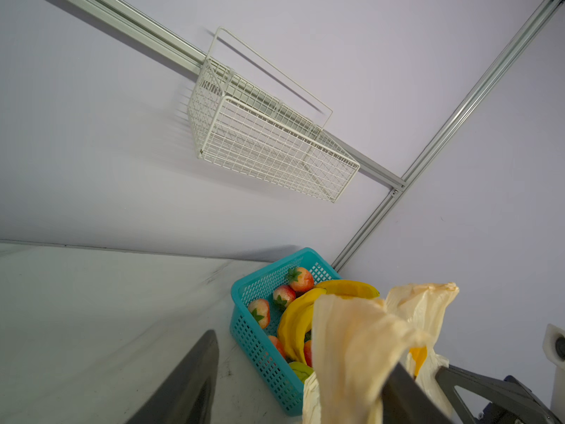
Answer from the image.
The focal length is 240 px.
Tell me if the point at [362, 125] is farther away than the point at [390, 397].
yes

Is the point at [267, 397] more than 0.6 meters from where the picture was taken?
no

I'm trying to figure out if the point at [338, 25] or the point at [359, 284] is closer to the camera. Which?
point at [338, 25]

